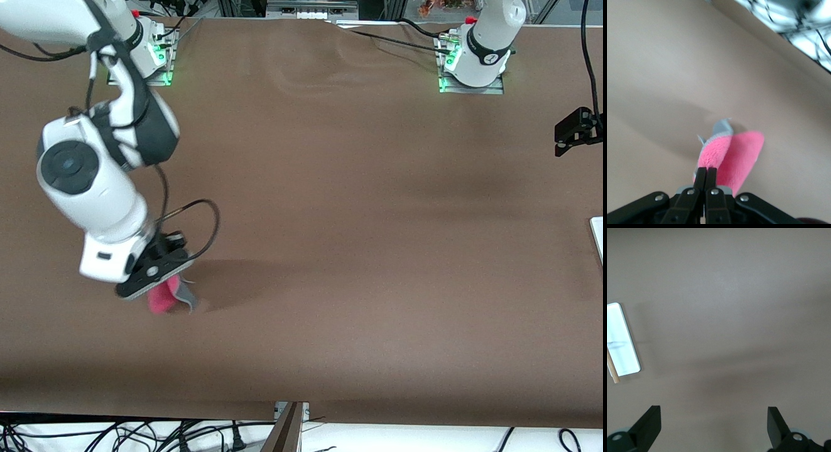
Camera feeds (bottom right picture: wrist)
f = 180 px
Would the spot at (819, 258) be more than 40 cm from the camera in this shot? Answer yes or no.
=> Yes
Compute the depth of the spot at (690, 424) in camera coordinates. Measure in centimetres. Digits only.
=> 65.1
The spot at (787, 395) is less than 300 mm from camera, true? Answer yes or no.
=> No
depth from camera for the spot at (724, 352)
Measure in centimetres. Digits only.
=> 60.1
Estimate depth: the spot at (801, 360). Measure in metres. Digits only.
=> 0.588
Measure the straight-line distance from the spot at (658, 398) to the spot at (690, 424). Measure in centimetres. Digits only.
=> 14.8
